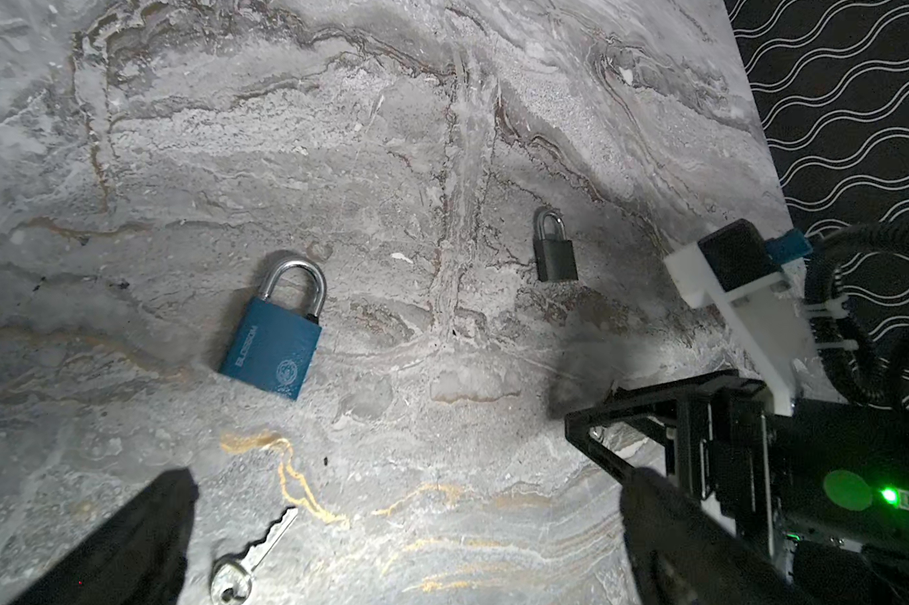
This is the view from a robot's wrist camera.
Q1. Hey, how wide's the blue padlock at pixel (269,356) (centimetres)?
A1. I'd put it at 3.5 centimetres.

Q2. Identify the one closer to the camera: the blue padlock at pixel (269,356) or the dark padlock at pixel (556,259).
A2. the blue padlock

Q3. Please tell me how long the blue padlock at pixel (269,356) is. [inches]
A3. 2.5 inches, roughly.

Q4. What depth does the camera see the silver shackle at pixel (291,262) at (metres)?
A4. Close to 0.227 metres.

